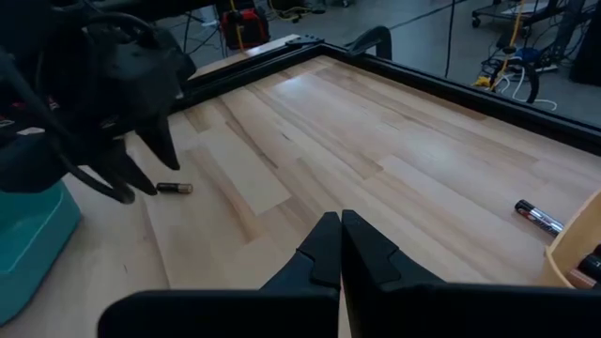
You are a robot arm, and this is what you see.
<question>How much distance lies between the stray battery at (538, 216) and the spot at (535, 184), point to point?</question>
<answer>I get 47 millimetres.</answer>
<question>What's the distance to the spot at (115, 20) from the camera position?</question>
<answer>It's about 228 millimetres away.</answer>
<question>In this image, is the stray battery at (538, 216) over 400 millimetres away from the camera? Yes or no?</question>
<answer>no</answer>
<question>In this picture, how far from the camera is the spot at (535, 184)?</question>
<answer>Depth: 271 millimetres.</answer>
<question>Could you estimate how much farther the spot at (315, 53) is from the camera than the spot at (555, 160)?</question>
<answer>by 311 millimetres</answer>
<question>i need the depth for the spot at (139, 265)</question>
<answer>The depth is 274 millimetres.</answer>
